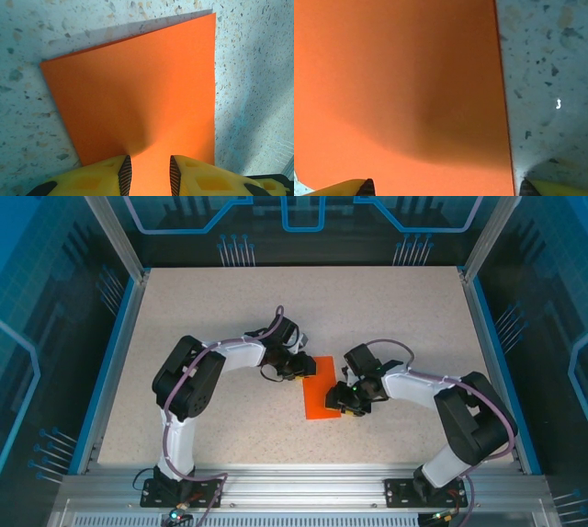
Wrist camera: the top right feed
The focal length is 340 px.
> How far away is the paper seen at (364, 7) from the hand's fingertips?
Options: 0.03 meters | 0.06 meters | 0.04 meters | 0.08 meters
0.06 meters
